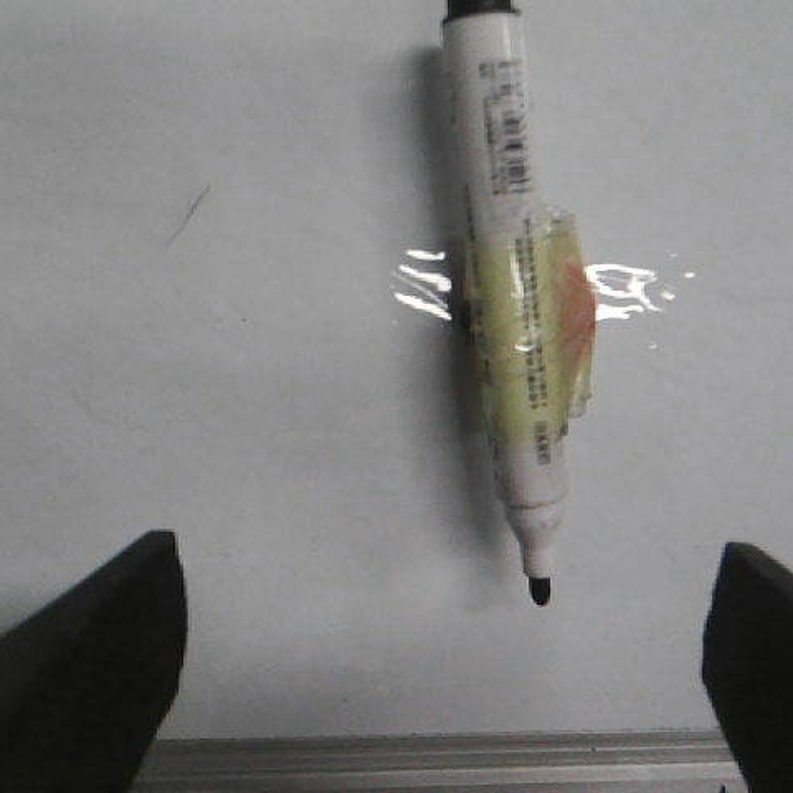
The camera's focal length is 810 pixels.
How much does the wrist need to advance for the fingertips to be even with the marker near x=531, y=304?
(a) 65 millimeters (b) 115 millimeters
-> a
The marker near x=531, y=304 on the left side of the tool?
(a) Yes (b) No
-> b
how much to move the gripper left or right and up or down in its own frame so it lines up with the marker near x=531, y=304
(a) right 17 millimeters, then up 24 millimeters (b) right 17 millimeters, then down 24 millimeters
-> a
